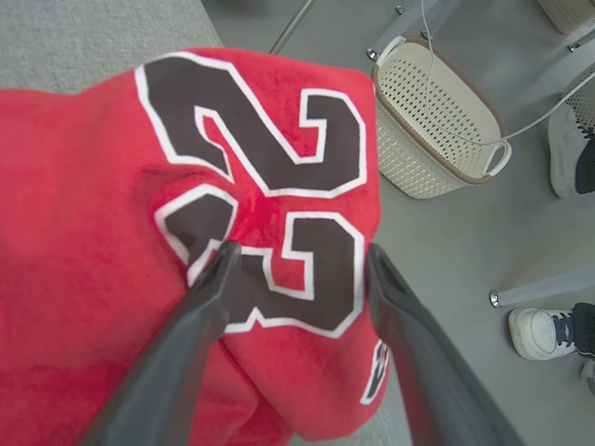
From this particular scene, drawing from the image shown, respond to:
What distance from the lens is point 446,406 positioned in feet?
0.194

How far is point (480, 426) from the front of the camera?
5.5 cm

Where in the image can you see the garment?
(48,217)

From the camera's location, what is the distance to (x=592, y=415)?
71.4cm

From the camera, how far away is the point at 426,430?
6.1 cm
